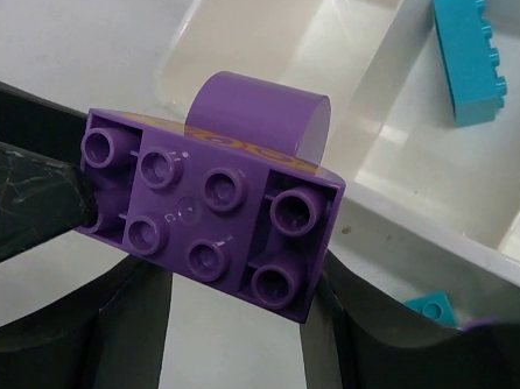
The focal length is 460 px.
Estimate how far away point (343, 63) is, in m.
0.289
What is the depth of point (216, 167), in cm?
9.7
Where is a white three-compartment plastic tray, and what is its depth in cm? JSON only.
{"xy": [496, 213], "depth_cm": 23.2}
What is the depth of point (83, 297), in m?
0.092
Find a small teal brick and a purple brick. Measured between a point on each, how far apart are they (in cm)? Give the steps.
Small teal brick: pixel (477, 87), depth ≈ 21.6 cm
Purple brick: pixel (233, 213), depth ≈ 9.7 cm
Difference in the image plane ≈ 12.2 cm
Depth difference = 21.6 - 9.7 = 11.9 cm
Total distance = √(difference in the image plane² + depth difference²) = √(12.2² + 11.9²) = 17.0 cm
